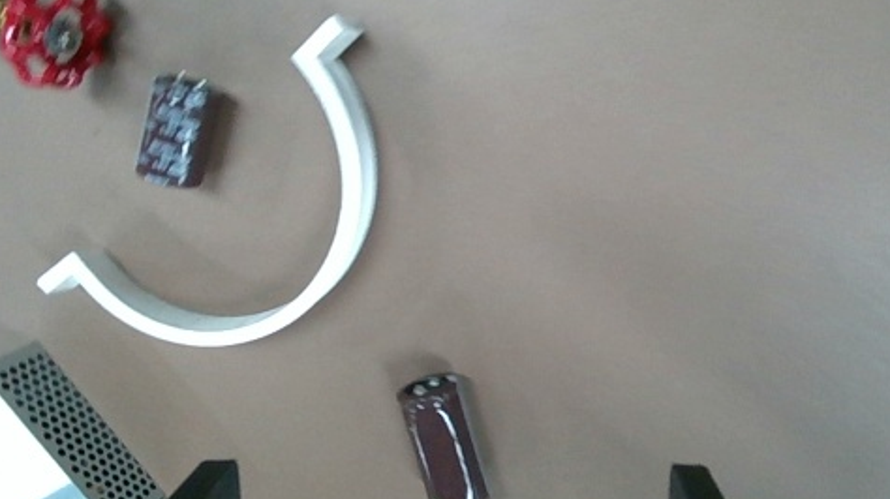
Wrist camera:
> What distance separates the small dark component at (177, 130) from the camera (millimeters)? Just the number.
323
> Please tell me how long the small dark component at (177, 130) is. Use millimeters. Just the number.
51
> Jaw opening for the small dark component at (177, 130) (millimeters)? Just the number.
27
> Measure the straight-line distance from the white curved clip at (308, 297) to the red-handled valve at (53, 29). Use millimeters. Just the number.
158
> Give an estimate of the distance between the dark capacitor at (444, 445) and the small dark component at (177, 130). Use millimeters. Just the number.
188
